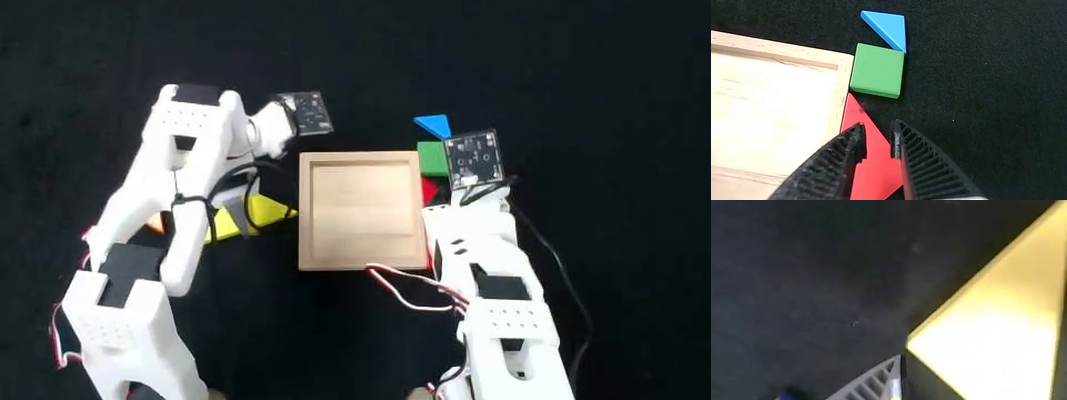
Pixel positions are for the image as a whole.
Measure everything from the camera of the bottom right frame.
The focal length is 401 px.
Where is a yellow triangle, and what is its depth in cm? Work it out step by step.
Location: (1008, 335)
Endpoints: (934, 312), (1059, 329)
Span in the image = √((1059 - 934)² + (329 - 312)²) = 126 px
Real span ≈ 4.0 cm
Distance = focal length · real span / span in the image = 401 · 4.0 / 126 = 12.7 cm
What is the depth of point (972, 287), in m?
0.125
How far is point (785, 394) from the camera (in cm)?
15.3
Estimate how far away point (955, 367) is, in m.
0.133
